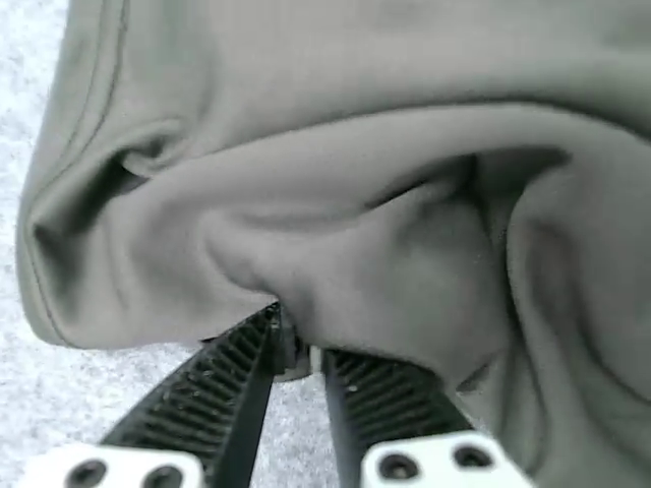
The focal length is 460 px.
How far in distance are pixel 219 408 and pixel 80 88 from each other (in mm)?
108

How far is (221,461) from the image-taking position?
0.289ft

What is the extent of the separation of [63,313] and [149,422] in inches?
2.92

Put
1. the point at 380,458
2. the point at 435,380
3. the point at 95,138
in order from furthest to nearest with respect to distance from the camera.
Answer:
1. the point at 95,138
2. the point at 435,380
3. the point at 380,458

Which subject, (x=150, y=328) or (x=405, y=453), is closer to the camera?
(x=405, y=453)

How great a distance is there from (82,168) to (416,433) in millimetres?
121

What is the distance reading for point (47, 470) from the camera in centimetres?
7.9

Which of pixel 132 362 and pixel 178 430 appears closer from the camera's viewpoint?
pixel 178 430

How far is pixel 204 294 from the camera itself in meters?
0.15

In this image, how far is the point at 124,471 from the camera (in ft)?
0.26

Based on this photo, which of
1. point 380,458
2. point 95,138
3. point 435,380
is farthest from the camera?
point 95,138

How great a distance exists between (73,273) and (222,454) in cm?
9.3

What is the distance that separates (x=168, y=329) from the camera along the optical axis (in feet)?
0.49

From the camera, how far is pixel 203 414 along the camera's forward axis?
9.9 centimetres

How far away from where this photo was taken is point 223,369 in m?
0.11

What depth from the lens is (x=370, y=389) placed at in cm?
10.8

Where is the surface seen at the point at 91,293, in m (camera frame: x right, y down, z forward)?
(-0.073, 0.018, 0.153)

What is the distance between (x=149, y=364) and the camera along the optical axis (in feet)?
0.52

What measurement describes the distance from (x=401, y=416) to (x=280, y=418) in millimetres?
76

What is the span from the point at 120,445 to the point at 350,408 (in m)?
0.05

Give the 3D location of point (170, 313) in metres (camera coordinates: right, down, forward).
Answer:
(-0.046, 0.024, 0.148)

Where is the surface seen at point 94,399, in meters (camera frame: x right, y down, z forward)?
(-0.078, 0.057, 0.164)

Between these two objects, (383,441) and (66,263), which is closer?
(383,441)
